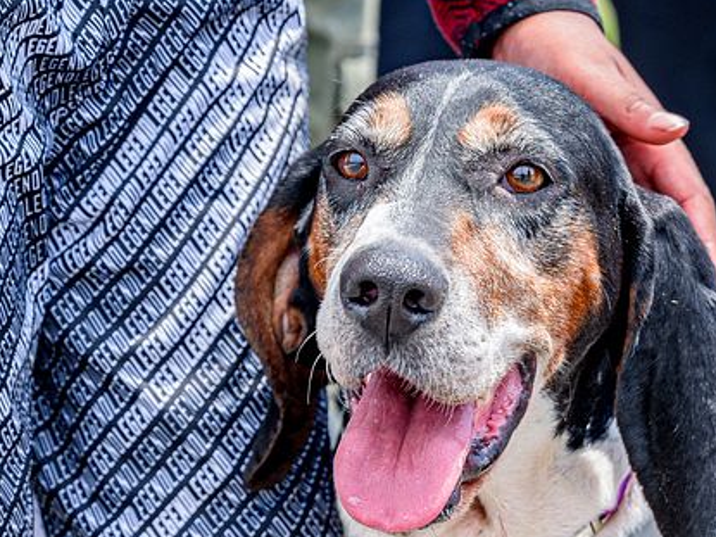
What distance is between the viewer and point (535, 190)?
7.65ft

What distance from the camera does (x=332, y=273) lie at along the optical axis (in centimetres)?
227

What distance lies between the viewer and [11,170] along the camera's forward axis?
2.03 meters

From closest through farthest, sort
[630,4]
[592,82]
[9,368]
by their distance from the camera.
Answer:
[9,368], [592,82], [630,4]

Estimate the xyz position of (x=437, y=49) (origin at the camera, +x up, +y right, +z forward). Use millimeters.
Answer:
(428, 156, 3725)

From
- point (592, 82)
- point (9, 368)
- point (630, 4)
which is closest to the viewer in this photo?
point (9, 368)

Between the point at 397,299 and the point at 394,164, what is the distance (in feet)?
0.92

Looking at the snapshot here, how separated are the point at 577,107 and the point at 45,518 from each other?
0.84 meters

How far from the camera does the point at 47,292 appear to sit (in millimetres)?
2137

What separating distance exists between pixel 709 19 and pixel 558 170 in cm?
153

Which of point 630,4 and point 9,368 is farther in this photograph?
point 630,4

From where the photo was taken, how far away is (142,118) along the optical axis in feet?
7.06

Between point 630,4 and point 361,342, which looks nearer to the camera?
point 361,342

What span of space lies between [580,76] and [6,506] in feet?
3.04

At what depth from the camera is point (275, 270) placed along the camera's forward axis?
237cm

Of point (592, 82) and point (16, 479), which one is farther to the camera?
point (592, 82)

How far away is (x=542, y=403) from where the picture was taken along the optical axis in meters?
2.36

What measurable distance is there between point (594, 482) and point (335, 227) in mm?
463

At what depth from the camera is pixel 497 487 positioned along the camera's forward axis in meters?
2.37

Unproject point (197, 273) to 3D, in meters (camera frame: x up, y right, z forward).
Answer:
(-0.01, -0.18, 2.18)

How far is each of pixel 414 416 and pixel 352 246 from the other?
0.70 feet

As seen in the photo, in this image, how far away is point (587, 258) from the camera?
234cm

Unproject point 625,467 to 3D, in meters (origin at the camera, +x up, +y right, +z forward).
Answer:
(-0.26, 0.35, 2.43)
